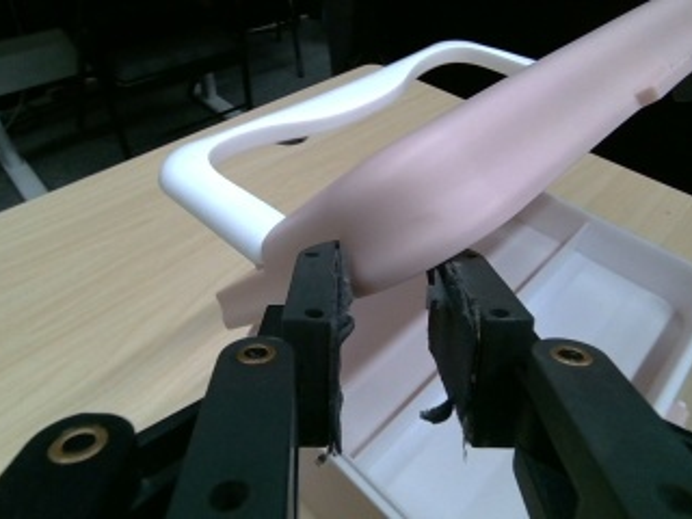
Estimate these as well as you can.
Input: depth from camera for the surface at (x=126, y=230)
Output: 0.463 m
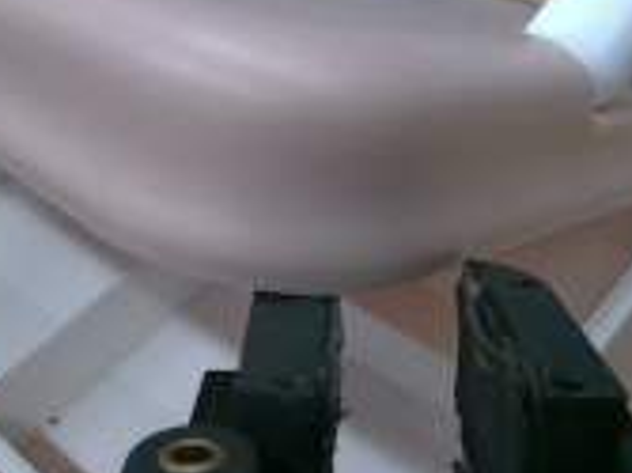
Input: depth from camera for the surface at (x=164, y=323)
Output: 0.222 m
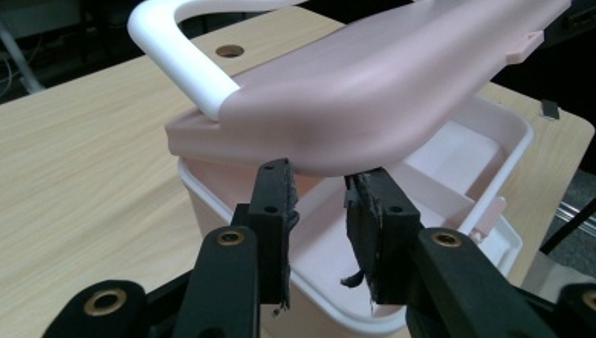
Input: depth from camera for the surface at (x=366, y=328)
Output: 0.140 m
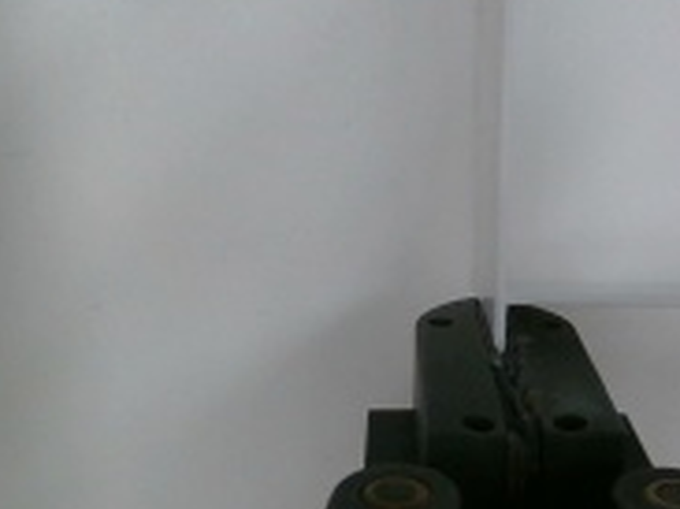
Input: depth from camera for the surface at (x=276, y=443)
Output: 0.188 m
